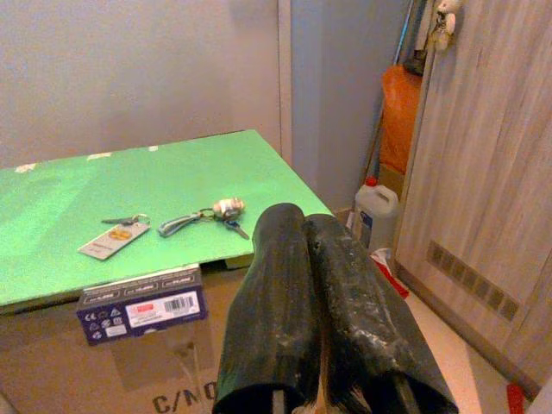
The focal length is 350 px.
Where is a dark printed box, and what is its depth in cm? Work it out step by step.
Pixel: (156, 301)
Edges: (80, 320), (202, 290)
Span in pixels = √((202 - 80)² + (320 - 290)²) = 126 px
Physical span ≈ 12.8 cm
Distance from the camera = focal length · physical span / span in pixels = 350 · 12.8 / 126 = 35.6 cm
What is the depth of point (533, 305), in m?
0.711
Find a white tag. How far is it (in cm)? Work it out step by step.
Pixel: (178, 305)
Edges: (128, 317), (198, 301)
Span in pixels = √((198 - 128)² + (317 - 301)²) = 72 px
Physical span ≈ 7.4 cm
Distance from the camera = focal length · physical span / span in pixels = 350 · 7.4 / 72 = 36.0 cm
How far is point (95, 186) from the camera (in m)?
0.621
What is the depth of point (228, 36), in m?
0.919
